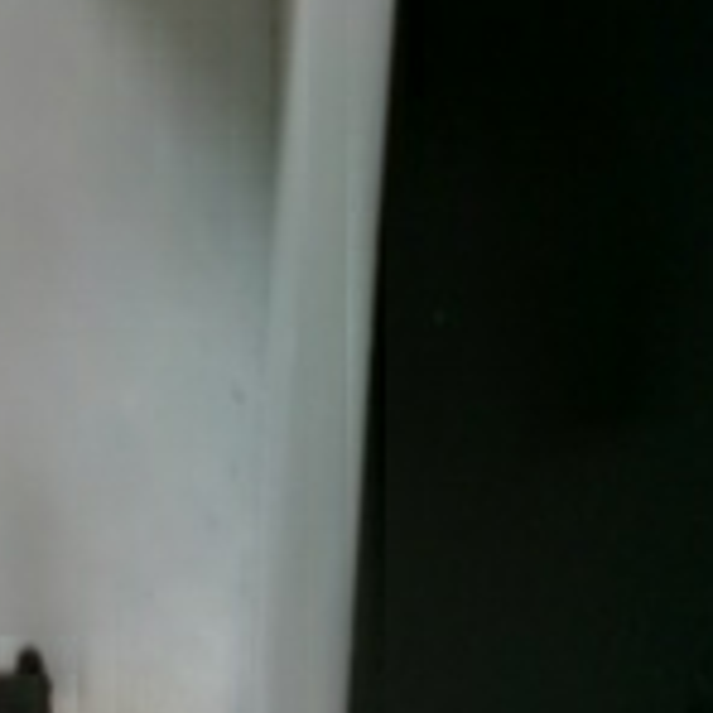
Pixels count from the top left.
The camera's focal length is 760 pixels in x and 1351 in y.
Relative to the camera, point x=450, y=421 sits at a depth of 98 millimetres.
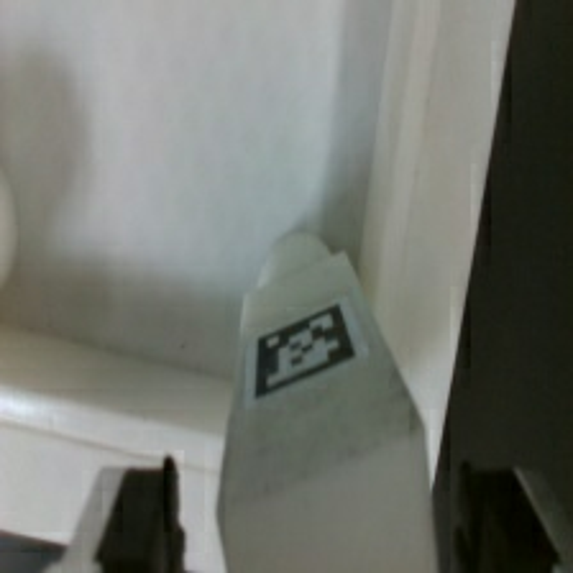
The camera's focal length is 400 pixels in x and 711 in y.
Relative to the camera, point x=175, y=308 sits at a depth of 146 millimetres.
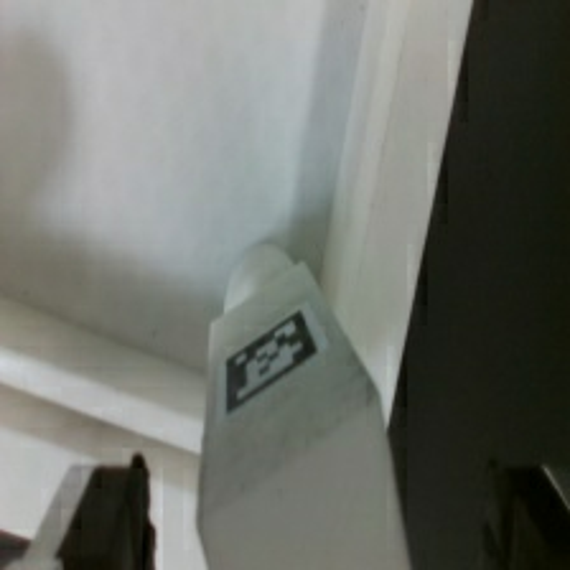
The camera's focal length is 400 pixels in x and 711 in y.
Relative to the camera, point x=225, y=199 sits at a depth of 155 millimetres.
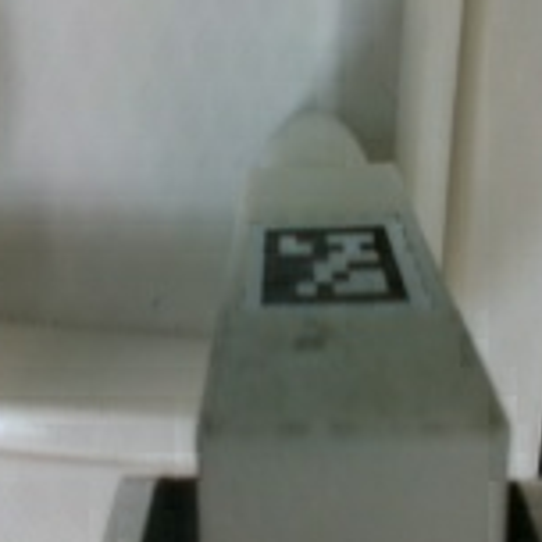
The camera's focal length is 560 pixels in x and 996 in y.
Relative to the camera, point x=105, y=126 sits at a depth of 141 millimetres.
